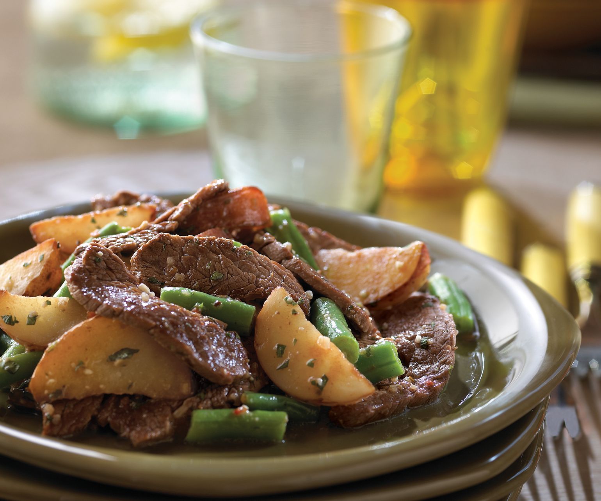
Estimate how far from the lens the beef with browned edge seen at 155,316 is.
37.0 centimeters.
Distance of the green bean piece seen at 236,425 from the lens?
36.7 centimeters.
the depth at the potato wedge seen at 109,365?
37.5 centimeters.
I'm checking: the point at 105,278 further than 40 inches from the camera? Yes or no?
No.
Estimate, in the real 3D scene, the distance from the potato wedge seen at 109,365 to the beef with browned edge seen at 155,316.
2.4 centimeters.
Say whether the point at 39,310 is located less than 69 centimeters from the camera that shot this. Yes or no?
Yes.
